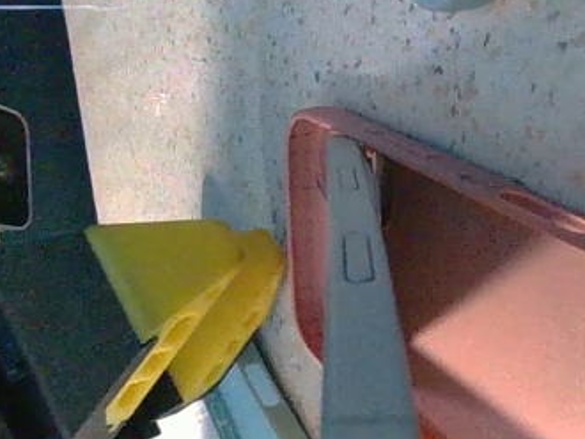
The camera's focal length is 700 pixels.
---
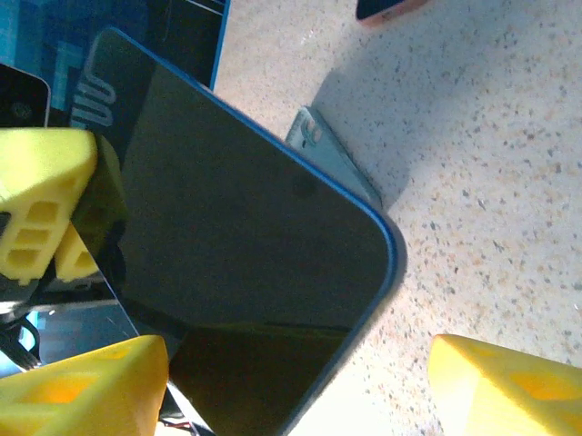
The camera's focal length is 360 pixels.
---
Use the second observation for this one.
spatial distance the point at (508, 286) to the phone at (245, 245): 14.4 centimeters
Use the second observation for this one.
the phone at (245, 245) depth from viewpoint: 8.6 centimeters
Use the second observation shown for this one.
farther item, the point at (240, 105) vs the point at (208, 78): the point at (208, 78)
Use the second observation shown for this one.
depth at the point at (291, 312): 7.8 centimeters
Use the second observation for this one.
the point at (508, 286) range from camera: 16.9 centimeters
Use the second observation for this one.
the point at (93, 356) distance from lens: 7.8 centimeters
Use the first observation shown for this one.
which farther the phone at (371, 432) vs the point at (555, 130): the point at (555, 130)
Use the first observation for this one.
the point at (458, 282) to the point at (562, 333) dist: 3.1 centimeters
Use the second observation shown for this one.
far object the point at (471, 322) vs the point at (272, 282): the point at (471, 322)
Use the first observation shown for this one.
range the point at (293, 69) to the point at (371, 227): 12.3 centimeters
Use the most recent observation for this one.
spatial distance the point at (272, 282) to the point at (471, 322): 14.6 centimeters
